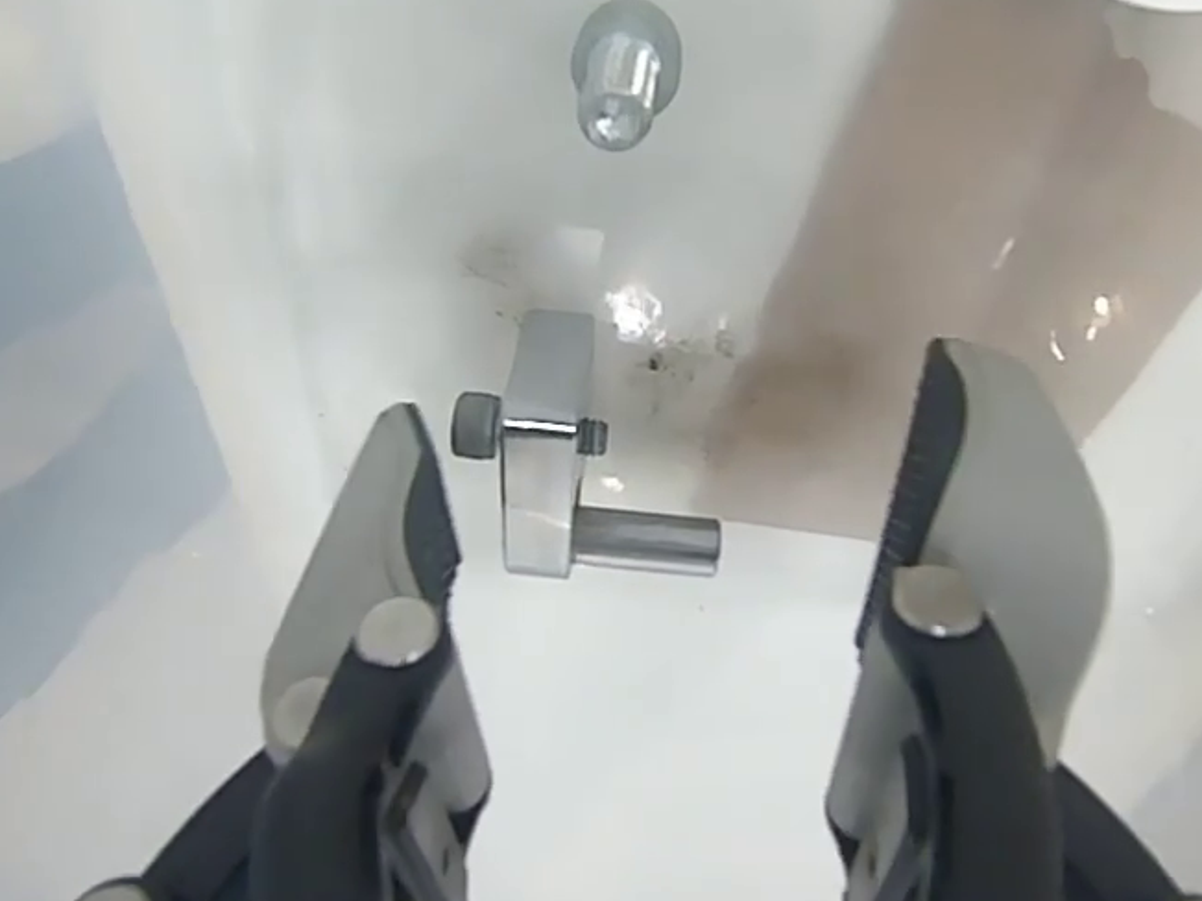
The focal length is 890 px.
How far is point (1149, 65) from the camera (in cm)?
10.8
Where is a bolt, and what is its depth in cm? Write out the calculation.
Position in the image: (628, 76)
Opposite edges: (571, 74), (680, 74)
Apparent span = 680 − 571 = 109 px
Physical span ≈ 1.3 cm
Distance = focal length × physical span ÷ apparent span = 890 × 1.3 ÷ 109 = 10.6 cm
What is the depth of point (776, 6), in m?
0.101
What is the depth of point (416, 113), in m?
0.108
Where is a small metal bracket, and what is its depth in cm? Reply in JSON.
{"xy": [551, 499], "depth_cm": 11.6}
